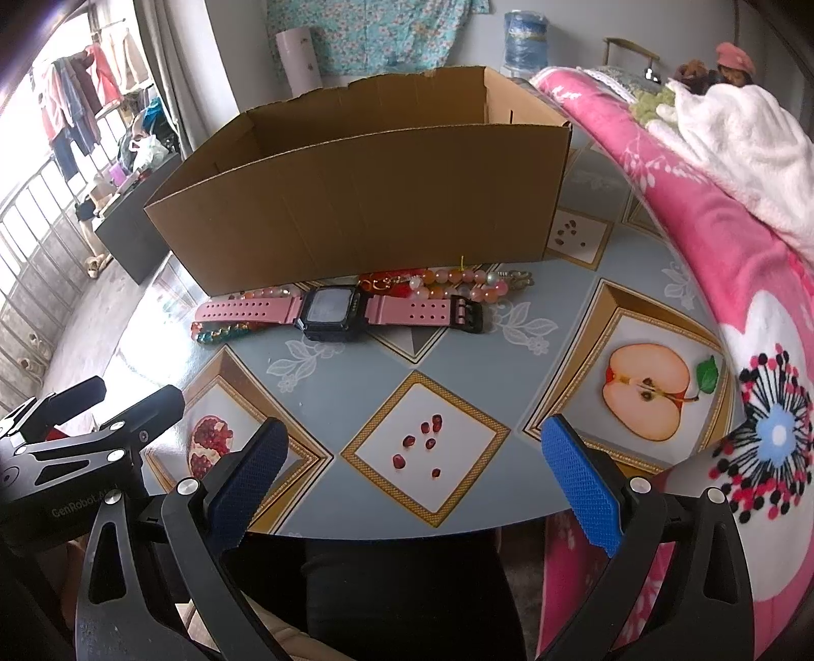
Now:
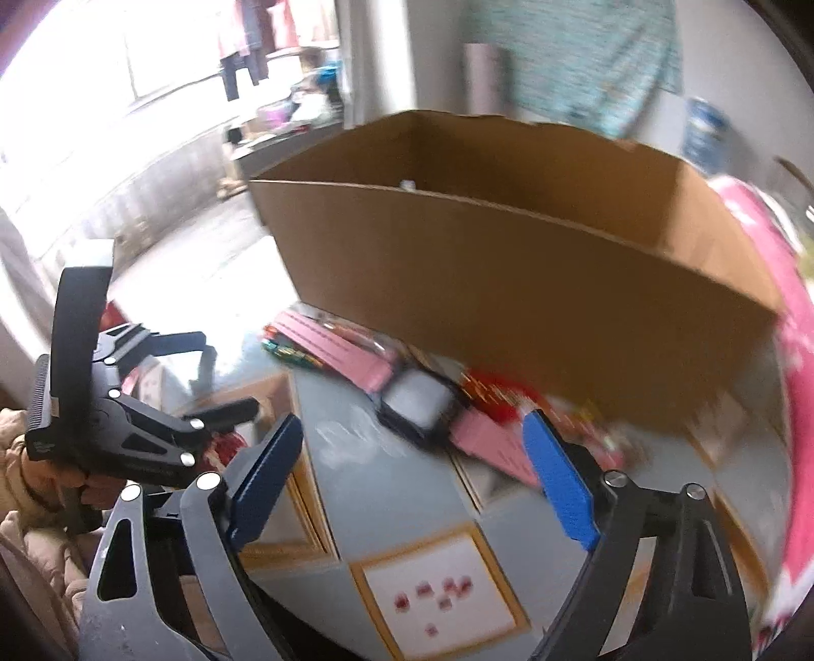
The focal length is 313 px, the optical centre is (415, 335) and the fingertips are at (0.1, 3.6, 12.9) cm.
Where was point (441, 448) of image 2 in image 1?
[364, 333]
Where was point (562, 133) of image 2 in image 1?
[376, 82]
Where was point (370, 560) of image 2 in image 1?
[356, 443]
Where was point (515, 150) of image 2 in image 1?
[343, 110]
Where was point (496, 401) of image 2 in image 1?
[391, 286]
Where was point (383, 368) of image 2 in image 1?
[295, 301]
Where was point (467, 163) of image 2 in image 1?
[307, 136]
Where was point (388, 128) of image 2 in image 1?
[229, 135]
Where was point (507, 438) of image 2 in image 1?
[411, 303]
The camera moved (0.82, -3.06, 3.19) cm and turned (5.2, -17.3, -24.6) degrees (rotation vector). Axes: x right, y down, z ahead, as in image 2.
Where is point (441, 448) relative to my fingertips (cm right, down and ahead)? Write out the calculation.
In image 1: (364, 333)
Lens distortion: small
Without the rotation = (364, 333) rotated by (-5.2, 17.3, 24.6) degrees = (456, 360)
Shift in y = 360 - 448 = -88 px
Pixels from centre = 360 - 335 = 25 px
Depth = (focal length · move down - pixels from centre · move ahead) / shift = (313 · (-3.06) - 25 · 3.19) / (-88) = (-957.78 - 79.75) / (-88) = -1037.53 / (-88) = 11.8 cm
Right of the camera ≈ 1.0 cm
Down from the camera ≈ 4.5 cm
From the fingertips = (right, down, depth) - fingertips = (1.0, 4.5, 11.8) - (0.1, 3.6, 12.9) = (0.9, 0.9, -1.1) cm
If I closed now, would that point be between the fingertips? yes
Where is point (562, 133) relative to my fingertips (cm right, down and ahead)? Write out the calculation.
In image 1: (376, 82)
Lens distortion: too large to triangulate
Depth by eye ≈ 18.8 cm
Right of the camera ≈ 11.5 cm
Down from the camera ≈ -15.8 cm
From the fingertips = (right, down, depth) - fingertips = (11.5, -15.8, 18.8) - (0.1, 3.6, 12.9) = (11.4, -19.4, 5.9) cm
If I closed now, would that point be between the fingertips? no
